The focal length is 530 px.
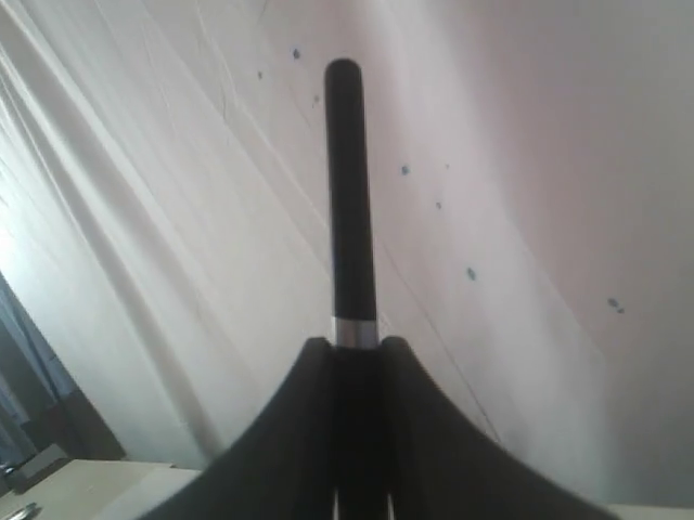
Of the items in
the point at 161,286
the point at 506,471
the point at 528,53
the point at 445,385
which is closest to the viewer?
the point at 506,471

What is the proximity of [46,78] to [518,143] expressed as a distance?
2.628 feet

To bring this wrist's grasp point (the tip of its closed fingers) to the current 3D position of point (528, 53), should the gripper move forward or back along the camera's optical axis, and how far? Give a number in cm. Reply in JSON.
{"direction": "forward", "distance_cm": 19.4}

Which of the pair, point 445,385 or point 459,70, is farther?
point 445,385

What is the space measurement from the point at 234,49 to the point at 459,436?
0.494 meters

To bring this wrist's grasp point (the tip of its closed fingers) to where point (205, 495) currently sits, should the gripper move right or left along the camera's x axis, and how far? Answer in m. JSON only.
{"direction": "left", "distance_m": 0.019}

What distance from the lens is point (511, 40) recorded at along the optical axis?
31.8 cm

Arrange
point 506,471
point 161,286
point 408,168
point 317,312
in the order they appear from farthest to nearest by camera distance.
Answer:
point 161,286 → point 317,312 → point 408,168 → point 506,471

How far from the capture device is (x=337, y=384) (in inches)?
4.01

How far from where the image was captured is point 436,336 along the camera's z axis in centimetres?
48.8

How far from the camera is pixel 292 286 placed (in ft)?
2.028

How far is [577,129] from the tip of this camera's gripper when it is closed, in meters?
0.255

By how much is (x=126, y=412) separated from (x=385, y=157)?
49.07 inches

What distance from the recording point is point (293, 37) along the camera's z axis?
0.449 m

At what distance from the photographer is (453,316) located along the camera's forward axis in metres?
0.462

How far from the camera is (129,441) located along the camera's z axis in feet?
5.008

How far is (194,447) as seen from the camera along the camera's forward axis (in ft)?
3.671

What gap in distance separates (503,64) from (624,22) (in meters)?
0.070

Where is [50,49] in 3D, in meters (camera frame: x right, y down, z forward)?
(-0.439, -0.279, 0.801)

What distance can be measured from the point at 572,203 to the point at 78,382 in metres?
1.700

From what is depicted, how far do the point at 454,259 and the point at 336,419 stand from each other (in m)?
0.344

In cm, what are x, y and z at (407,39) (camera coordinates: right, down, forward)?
(4.2, -13.7, 37.1)

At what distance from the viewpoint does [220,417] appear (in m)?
0.952

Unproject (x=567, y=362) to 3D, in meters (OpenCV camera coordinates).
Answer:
(0.162, 0.092, 0.394)

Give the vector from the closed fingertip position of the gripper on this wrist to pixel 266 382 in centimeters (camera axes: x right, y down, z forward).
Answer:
(-11.7, 17.8, 65.4)

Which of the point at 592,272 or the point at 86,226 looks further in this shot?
the point at 86,226

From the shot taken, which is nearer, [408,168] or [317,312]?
[408,168]
